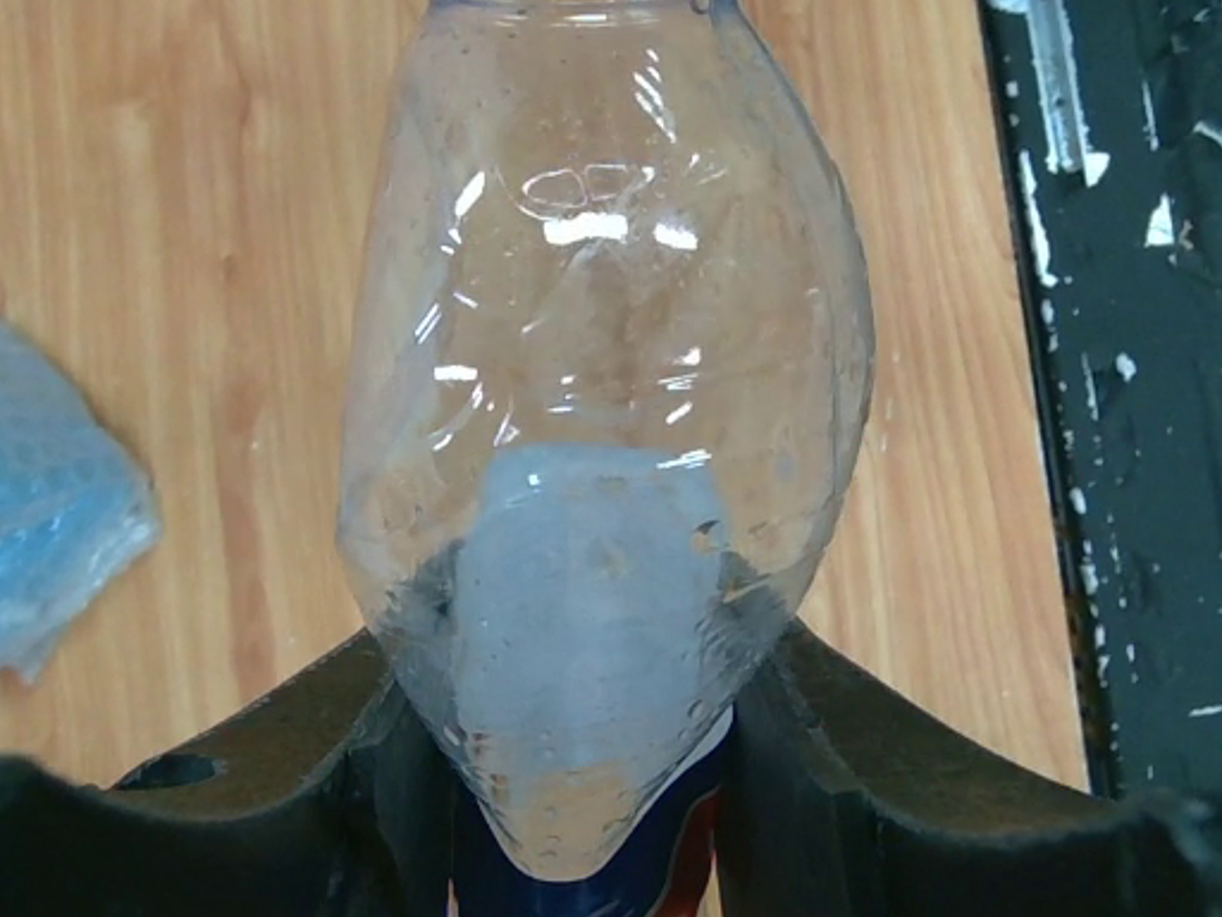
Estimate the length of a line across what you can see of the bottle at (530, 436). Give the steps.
Real span ≈ 4.6 cm
Edges: (344, 426), (854, 455)
Span in pixels = sqrt((854 - 344)^2 + (455 - 426)^2) = 511 px
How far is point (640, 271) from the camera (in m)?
0.080
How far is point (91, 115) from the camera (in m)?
0.374
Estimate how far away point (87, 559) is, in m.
0.346
